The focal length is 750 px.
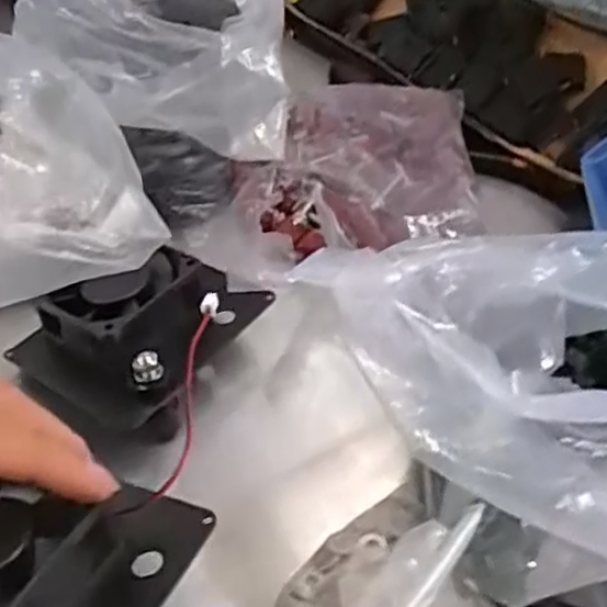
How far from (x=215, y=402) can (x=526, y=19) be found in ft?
1.068

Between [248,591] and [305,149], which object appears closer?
[248,591]

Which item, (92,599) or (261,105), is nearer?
(92,599)

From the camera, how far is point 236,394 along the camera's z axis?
1.206 ft

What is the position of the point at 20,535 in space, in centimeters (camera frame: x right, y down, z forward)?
(-9.1, 7.4, 24.5)

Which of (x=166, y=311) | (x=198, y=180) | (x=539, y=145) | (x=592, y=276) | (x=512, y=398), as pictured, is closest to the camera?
(x=512, y=398)

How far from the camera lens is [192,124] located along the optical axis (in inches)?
14.74

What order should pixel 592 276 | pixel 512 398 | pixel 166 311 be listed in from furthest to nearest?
pixel 166 311
pixel 592 276
pixel 512 398

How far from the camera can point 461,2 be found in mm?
504

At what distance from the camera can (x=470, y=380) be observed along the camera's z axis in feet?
0.780

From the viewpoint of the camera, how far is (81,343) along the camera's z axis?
34.3cm

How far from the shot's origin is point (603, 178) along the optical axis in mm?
449

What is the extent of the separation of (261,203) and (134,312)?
0.108 m

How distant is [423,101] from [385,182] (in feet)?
0.241

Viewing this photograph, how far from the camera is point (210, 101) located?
362 mm

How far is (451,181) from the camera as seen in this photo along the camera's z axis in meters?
0.414

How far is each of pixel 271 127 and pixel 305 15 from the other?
0.259m

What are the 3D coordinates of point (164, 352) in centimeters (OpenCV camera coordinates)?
(-6.3, 2.2, 33.9)

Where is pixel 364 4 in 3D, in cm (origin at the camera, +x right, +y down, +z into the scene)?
(4.7, -22.9, 56.0)

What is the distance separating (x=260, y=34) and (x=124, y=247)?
4.67 inches

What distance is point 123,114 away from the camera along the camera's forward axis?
36.9 cm

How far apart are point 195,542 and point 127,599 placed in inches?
1.11

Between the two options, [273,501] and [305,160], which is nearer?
[273,501]
